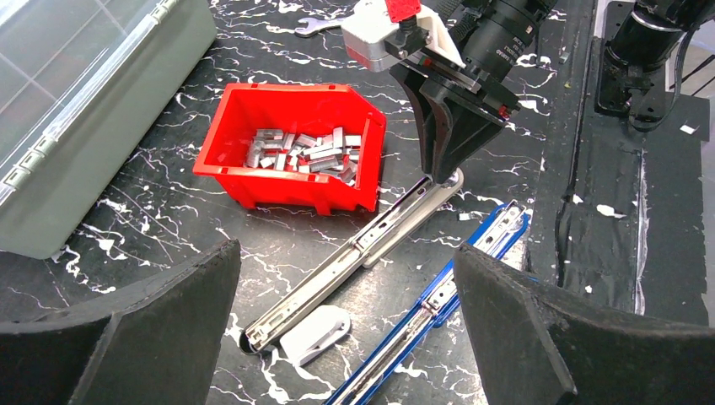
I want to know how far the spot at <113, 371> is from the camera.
The spot at <113, 371> appears at a camera distance of 7.1 centimetres.
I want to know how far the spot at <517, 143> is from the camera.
The spot at <517, 143> appears at a camera distance of 42.4 centimetres.
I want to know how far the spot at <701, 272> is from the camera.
The spot at <701, 272> appears at a camera distance of 33.6 centimetres.
